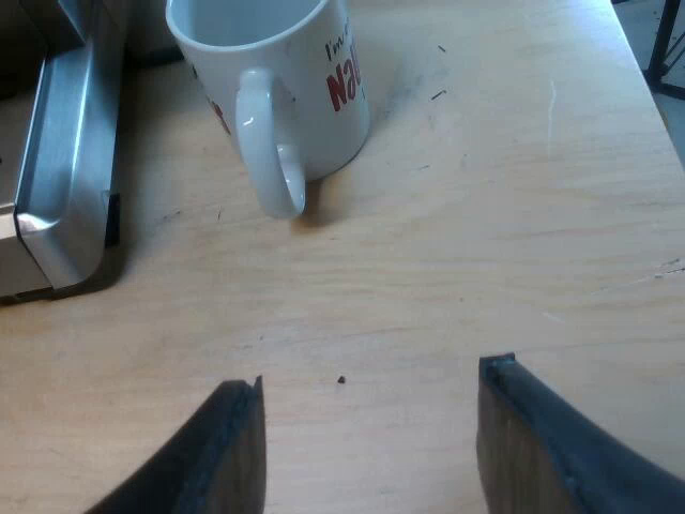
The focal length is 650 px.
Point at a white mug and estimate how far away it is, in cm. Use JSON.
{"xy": [274, 63], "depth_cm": 28.1}
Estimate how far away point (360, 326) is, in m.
0.302
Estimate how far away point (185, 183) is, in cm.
36.9
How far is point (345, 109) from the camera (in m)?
0.326
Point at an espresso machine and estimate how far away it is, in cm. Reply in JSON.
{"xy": [62, 47], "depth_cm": 36.2}
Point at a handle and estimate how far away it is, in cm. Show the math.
Location: (274, 168)
Edge pixels: (243, 72), (290, 217)
Size in the image = sqrt((290 - 243)^2 + (217 - 72)^2) = 152 px
Actual size ≈ 6.7 cm
Depth = focal length * actual size / size in the image = 650 * 6.7 / 152 = 28.7 cm
